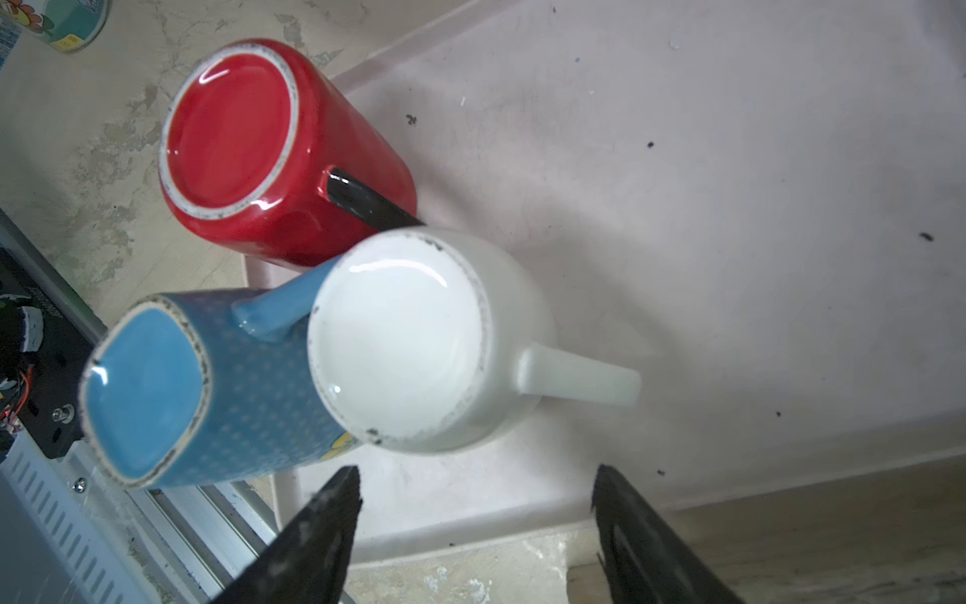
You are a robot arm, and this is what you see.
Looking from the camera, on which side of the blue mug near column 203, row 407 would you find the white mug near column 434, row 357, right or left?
right

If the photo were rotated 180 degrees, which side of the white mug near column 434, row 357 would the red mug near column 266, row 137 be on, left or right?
right

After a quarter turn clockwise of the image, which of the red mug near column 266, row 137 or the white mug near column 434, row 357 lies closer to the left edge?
the white mug

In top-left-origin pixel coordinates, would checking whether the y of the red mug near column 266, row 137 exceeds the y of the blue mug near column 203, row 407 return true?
no

